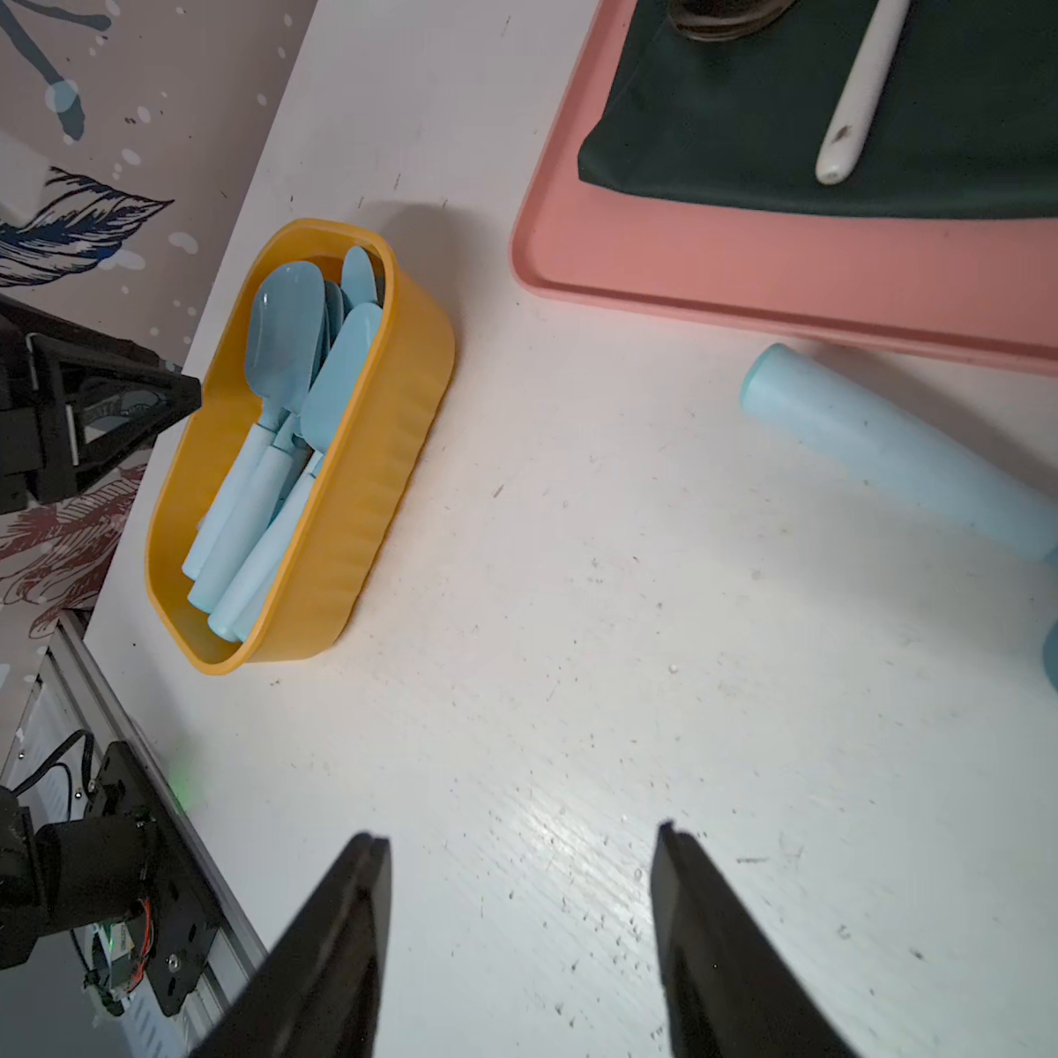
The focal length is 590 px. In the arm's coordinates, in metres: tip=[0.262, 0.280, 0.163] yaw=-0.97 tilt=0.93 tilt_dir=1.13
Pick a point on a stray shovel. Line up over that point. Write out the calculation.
Stray shovel: pixel (947, 477)
Going straight down, the gripper lands at: (754, 786)
Offset right in the image ≈ 0.072 m
Offset up in the image ≈ 0.090 m
Image right, in the arm's axes = (cos(yaw), sin(yaw)) = (cos(-0.97), sin(-0.97)) = (0.565, -0.825)
Image up, in the arm's axes = (-sin(yaw), cos(yaw)) = (0.825, 0.565)
Move = offset right × image right + offset up × image up = 0.072 × (0.565, -0.825) + 0.090 × (0.825, 0.565) = (0.115, -0.009) m
Target = tip + move = (0.262, 0.280) + (0.115, -0.009) = (0.377, 0.271) m
Distance to move = √(0.115² + (-0.009)²) = 0.115 m
Lined up before moving (within 0.02 m)? 0.115 ≥ 0.02, so no
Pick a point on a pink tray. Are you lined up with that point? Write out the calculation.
Pink tray: pixel (854, 302)
Going straight down, the gripper lands at: (754, 786)
Offset right in the image ≈ 0.056 m
Offset up in the image ≈ 0.164 m
Image right, in the arm's axes = (cos(yaw), sin(yaw)) = (cos(-0.97), sin(-0.97)) = (0.565, -0.825)
Image up, in the arm's axes = (-sin(yaw), cos(yaw)) = (0.825, 0.565)
Move = offset right × image right + offset up × image up = 0.056 × (0.565, -0.825) + 0.164 × (0.825, 0.565) = (0.167, 0.046) m
Target = tip + move = (0.262, 0.280) + (0.167, 0.046) = (0.429, 0.326) m
Distance to move = √(0.167² + 0.046²) = 0.173 m
Lined up (within 0.02 m)? 0.173 ≥ 0.02, so no
